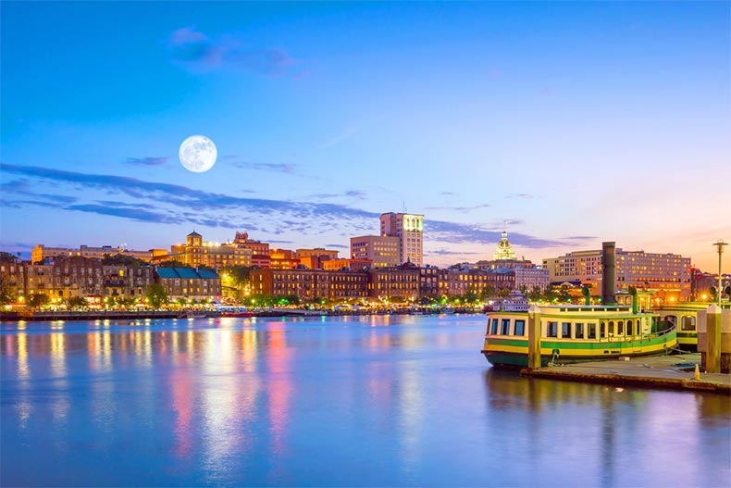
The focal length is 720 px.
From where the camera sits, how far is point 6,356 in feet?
234

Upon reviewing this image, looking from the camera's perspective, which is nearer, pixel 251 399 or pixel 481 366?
pixel 251 399

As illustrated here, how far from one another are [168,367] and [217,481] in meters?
39.0

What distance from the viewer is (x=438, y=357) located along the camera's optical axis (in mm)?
69750

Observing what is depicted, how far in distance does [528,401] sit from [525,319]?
9.11m

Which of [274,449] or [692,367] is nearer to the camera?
[274,449]

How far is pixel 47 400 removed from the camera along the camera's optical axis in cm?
4212

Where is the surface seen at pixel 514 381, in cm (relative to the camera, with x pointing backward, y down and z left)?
(-4503, 859, -937)

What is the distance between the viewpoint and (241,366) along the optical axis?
62375mm

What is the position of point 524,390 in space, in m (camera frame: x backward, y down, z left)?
(-41.09, 8.37, -9.08)

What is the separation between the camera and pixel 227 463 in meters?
26.5

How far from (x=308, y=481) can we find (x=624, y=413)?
16.8 m

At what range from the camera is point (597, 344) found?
4691 centimetres

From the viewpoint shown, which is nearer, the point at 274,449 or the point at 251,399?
the point at 274,449

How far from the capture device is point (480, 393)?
42.6m

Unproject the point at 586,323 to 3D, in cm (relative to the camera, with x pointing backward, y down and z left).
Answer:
(-4634, 514, -1424)

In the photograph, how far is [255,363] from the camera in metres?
65.0

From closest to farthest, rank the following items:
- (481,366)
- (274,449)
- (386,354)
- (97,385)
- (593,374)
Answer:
(274,449)
(593,374)
(97,385)
(481,366)
(386,354)

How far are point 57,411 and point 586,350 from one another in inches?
1255

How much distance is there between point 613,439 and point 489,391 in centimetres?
1409

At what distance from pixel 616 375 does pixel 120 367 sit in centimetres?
4132

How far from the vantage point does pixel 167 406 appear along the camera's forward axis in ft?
131

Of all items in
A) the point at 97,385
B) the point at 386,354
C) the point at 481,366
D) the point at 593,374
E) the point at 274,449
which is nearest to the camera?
the point at 274,449
